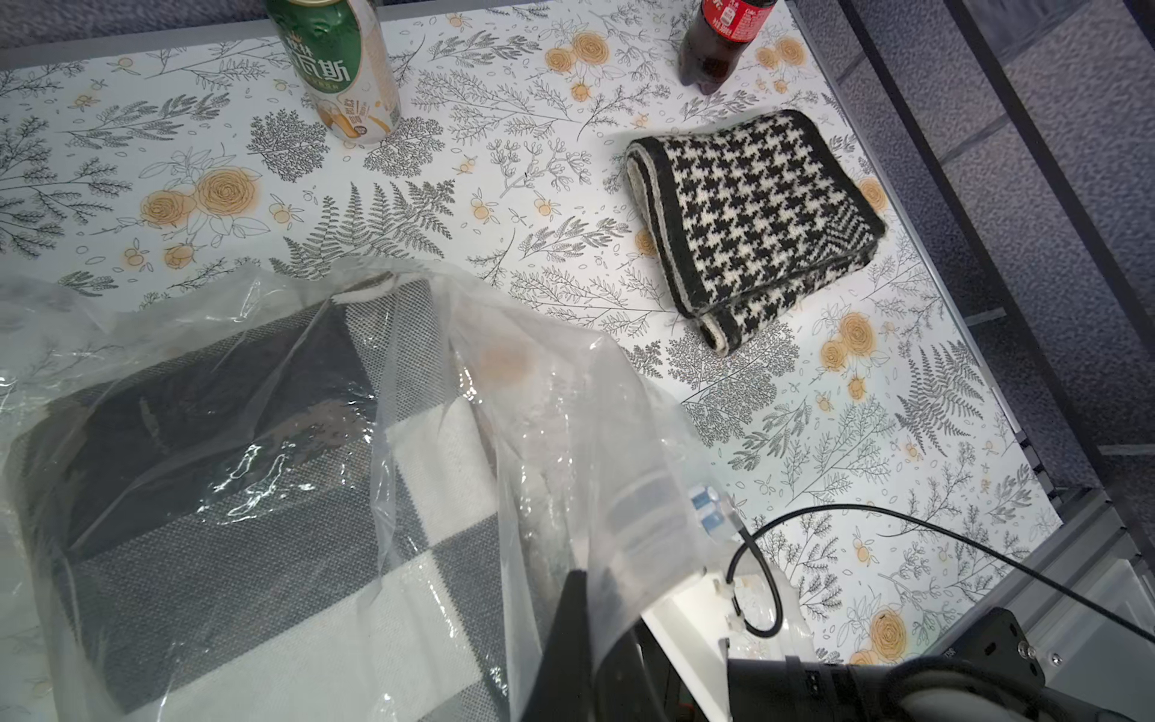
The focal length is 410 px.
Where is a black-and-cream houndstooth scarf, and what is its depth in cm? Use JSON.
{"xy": [764, 224], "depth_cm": 37.3}
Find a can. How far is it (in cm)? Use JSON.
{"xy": [331, 31], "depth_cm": 25.3}
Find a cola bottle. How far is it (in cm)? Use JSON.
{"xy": [719, 49], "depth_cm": 39.9}
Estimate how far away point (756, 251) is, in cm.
36.3
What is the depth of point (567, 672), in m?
0.065
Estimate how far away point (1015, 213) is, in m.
0.451
